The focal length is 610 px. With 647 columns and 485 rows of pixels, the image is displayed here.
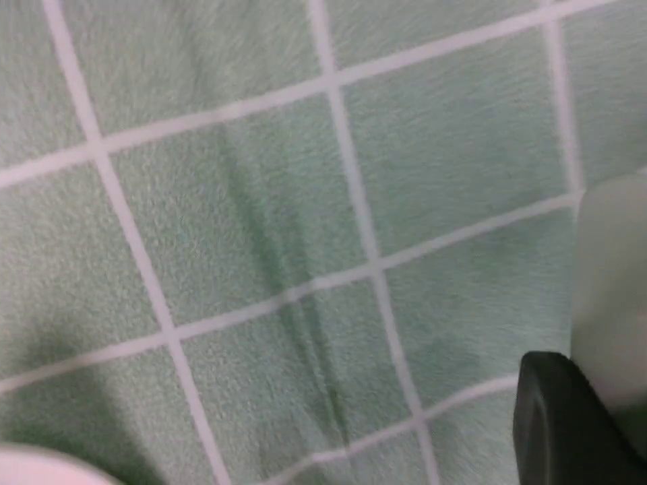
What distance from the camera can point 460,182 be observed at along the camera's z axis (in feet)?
0.377

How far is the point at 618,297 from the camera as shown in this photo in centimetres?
9.7

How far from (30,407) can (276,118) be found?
0.071 meters

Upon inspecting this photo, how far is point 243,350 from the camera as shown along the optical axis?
0.388 feet

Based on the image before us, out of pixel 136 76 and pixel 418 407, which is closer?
pixel 136 76

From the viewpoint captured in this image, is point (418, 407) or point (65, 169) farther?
point (418, 407)

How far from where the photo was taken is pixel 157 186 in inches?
4.26

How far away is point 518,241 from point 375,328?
0.033m

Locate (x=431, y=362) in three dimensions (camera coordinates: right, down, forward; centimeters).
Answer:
(2.2, 2.5, 12.5)

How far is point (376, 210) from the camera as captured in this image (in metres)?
0.115

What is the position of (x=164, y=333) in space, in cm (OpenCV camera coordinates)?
(-3.0, 1.7, 11.7)

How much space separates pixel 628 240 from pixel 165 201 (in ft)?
0.256

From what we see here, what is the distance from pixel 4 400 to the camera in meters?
0.117

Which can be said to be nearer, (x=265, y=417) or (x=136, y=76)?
(x=136, y=76)

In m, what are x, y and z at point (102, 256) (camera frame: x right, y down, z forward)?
(-0.039, 0.003, 0.111)

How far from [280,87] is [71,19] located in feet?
0.111

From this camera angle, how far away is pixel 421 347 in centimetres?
12.3

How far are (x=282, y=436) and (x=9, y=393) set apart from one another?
0.052 meters

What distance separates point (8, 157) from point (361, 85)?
6.1cm

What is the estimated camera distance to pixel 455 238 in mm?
118

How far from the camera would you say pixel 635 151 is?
119mm
